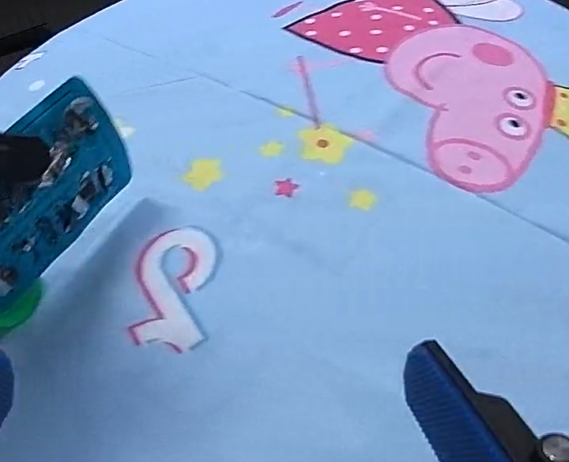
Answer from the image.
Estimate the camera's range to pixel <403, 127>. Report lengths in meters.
0.257 meters.
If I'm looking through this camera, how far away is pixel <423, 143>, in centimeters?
24.9 centimeters.
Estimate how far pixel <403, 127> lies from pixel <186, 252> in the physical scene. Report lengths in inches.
5.3 inches.
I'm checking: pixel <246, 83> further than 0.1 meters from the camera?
Yes.
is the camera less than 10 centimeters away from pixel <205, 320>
No.
